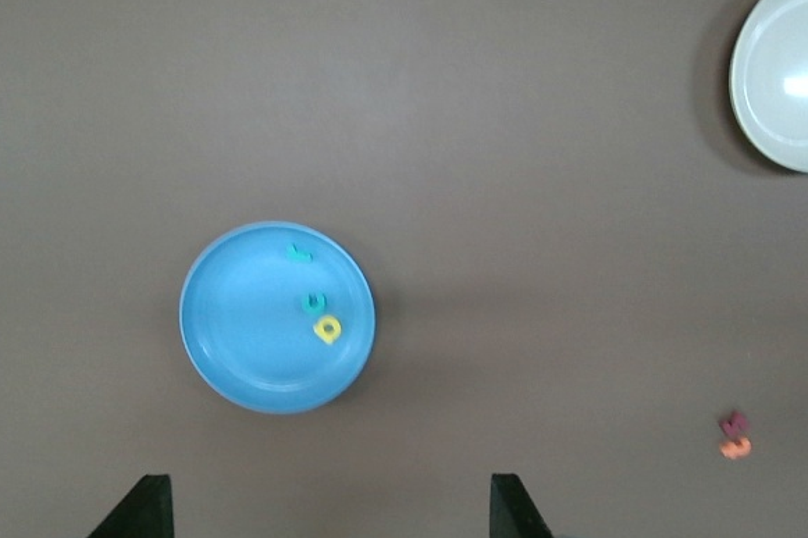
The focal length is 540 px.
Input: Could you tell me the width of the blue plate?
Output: 19.7 centimetres
